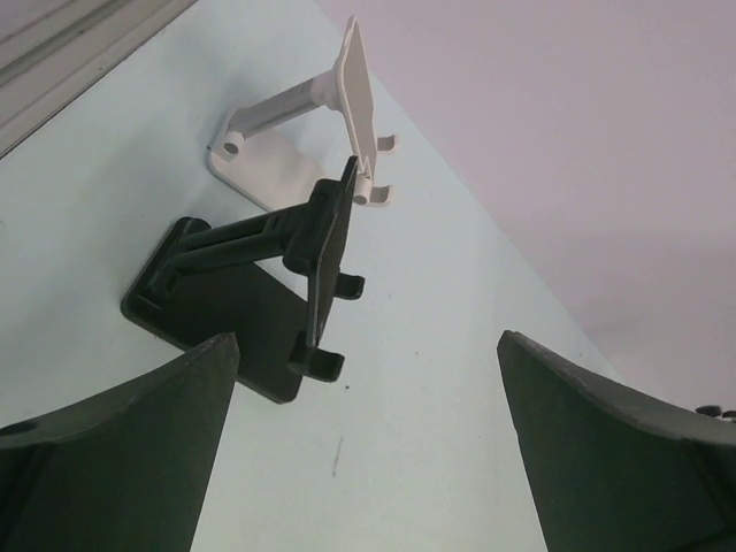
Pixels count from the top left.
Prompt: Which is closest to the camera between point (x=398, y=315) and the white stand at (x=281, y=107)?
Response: the white stand at (x=281, y=107)

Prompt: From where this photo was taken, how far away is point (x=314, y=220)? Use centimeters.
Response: 18.9 cm

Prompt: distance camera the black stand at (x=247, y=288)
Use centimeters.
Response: 27.4 cm

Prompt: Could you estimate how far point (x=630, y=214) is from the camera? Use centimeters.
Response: 55.5 cm

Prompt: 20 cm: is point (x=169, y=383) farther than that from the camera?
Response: no

